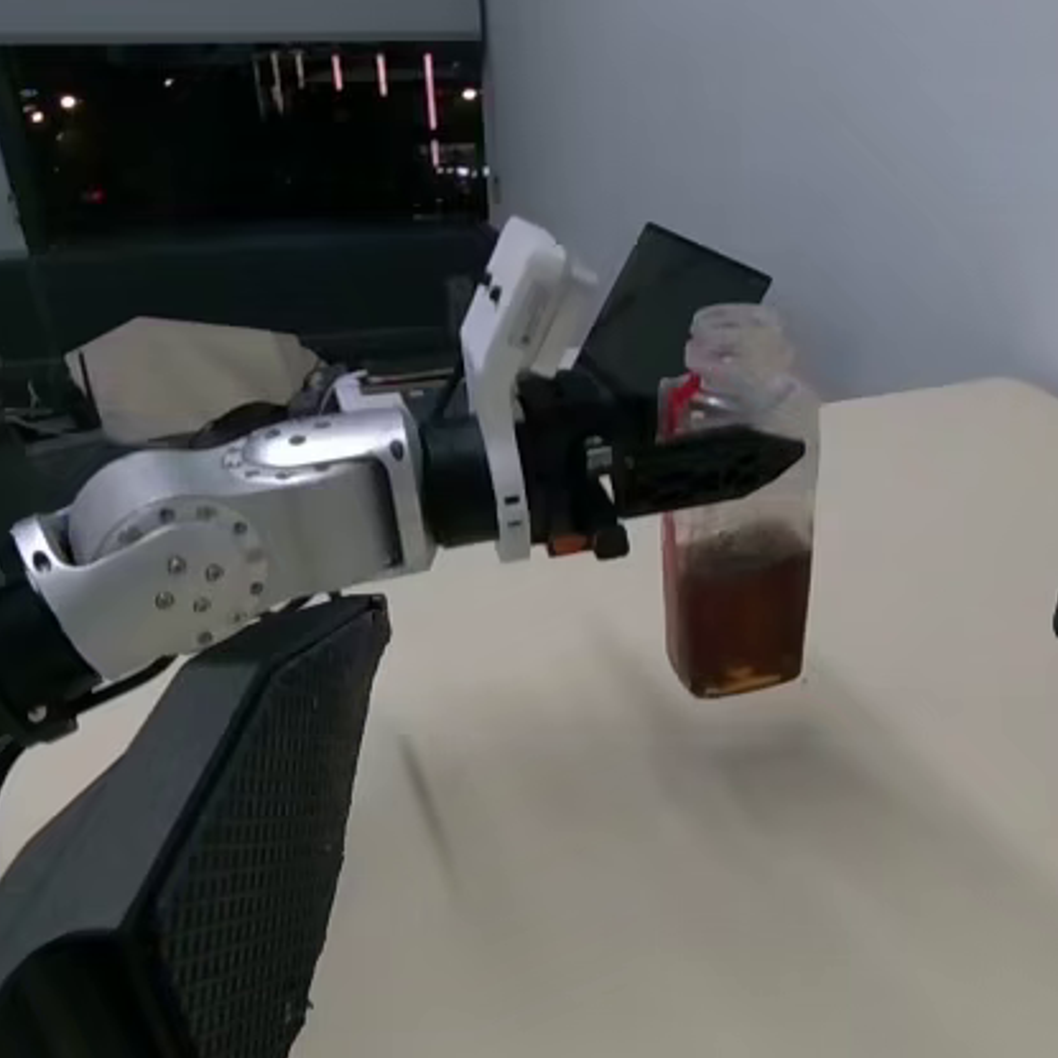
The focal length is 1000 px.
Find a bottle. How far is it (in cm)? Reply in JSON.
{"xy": [735, 562], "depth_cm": 38.9}
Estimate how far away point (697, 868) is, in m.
0.38
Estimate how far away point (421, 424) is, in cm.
33.5
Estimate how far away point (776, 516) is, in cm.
38.2
